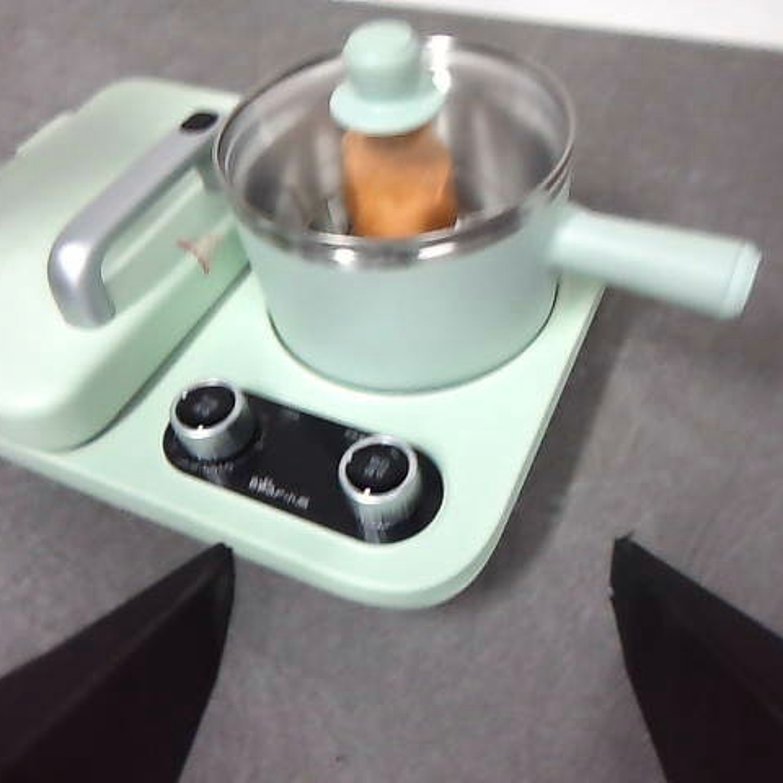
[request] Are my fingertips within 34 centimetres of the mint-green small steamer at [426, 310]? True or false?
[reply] True
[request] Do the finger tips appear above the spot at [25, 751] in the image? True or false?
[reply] True
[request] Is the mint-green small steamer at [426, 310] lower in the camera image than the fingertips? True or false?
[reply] False
